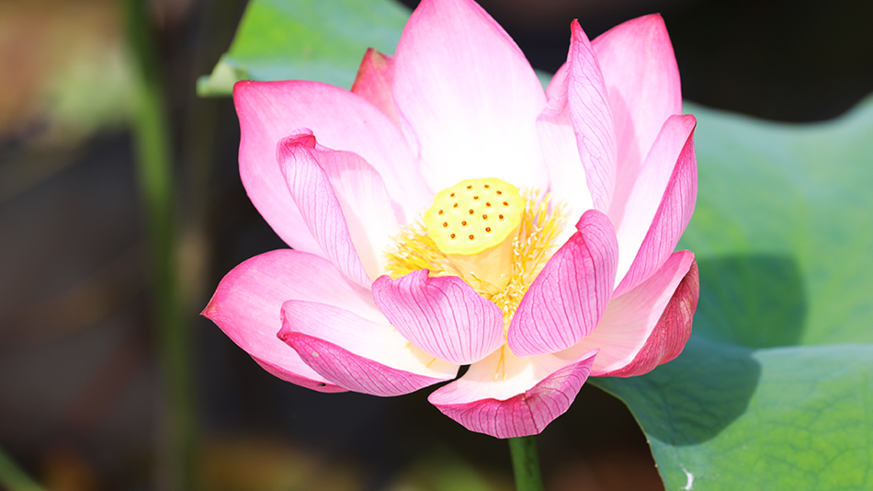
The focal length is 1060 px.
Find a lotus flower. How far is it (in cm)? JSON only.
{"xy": [471, 221], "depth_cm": 36.5}
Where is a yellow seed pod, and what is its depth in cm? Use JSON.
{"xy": [473, 216], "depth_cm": 36.5}
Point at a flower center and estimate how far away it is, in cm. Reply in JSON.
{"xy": [481, 239], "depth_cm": 36.1}
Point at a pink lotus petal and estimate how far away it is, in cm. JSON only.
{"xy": [468, 93], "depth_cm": 38.2}
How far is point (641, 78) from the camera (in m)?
0.361
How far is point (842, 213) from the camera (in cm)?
52.2
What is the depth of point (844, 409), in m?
0.374
